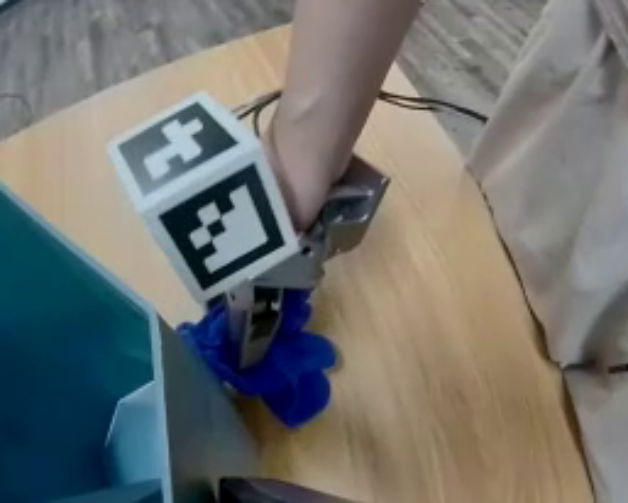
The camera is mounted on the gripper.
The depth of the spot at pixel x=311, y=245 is 22 centimeters.
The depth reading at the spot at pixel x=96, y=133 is 51 centimeters.
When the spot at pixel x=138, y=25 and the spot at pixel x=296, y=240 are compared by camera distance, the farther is the spot at pixel x=138, y=25.
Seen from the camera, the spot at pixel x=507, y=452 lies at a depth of 33 centimeters.
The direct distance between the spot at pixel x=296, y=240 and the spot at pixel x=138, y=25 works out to 252 centimeters.
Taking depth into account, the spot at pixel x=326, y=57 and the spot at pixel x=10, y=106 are 258 centimeters apart.
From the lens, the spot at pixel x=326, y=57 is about 20 centimeters away.
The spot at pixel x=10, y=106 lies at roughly 178 centimeters from the camera.
